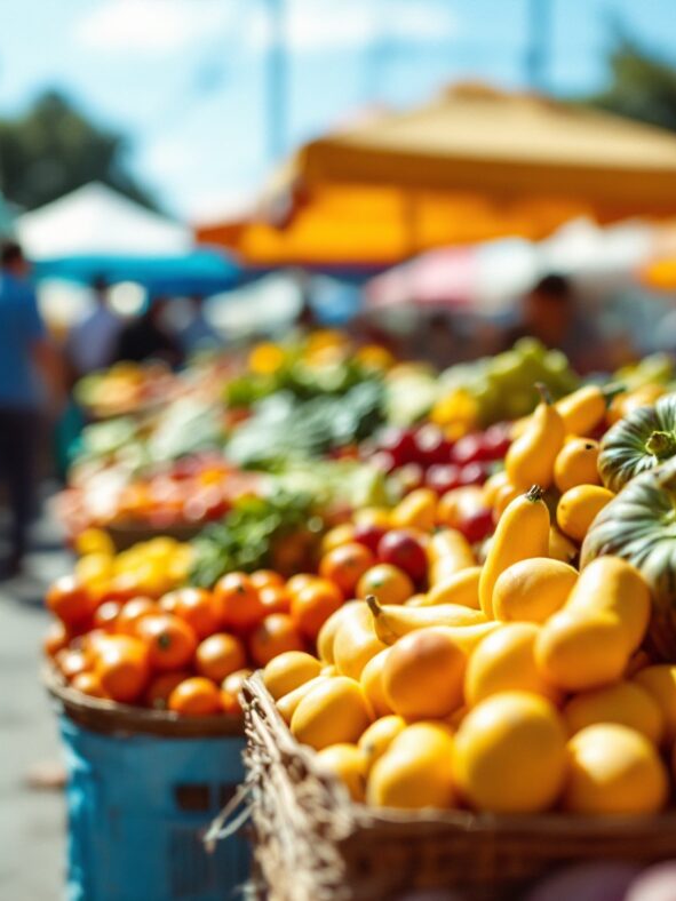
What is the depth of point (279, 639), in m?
2.785
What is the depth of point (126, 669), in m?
2.727
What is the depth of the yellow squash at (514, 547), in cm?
202.9
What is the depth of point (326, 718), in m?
1.802
